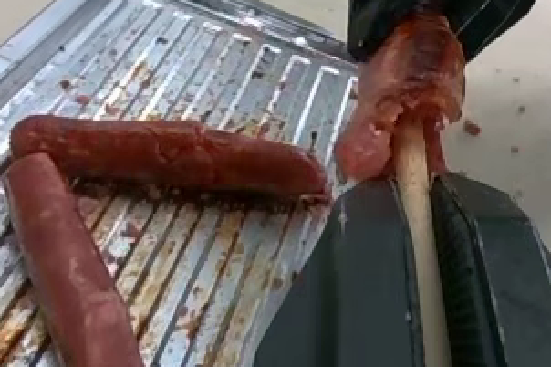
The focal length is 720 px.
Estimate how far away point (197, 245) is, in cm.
20.6
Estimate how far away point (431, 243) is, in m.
0.09
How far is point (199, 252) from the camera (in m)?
0.20
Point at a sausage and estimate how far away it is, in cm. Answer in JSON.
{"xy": [83, 307], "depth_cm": 16.4}
